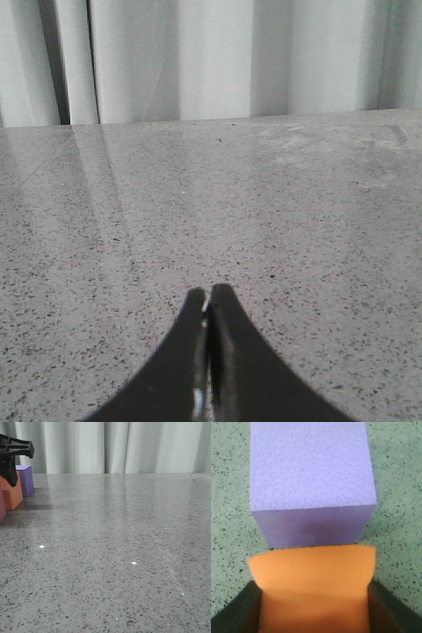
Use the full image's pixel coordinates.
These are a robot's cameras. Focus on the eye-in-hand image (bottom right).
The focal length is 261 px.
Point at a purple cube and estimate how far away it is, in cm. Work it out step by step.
Location: (310, 474)
Edges: (250, 484), (374, 484)
Size in pixels = 374 - 250 = 124 px
Real size ≈ 6.0 cm
Distance from the camera = focal length · real size / size in pixels = 261 · 6.0 / 124 = 12.6 cm
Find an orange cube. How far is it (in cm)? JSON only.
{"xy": [312, 598], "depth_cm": 10.7}
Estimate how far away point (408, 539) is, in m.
0.18
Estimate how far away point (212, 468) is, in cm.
19.9
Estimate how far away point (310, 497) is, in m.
0.12
